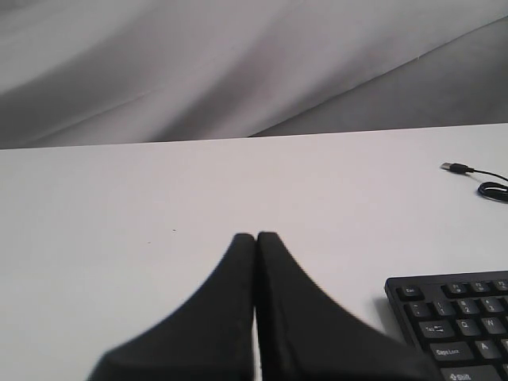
(1) Tool tip moves 0.2 m along its heading. Still short of the keyboard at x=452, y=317 afterwards? Answer yes or no.
Solution: no
(2) How much should the hand move up or down, in its own frame, to line up with the keyboard? Measure in m.
Solution: down by 0.135 m
(3) Is the keyboard further left than the gripper is? Answer yes or no.
Solution: no
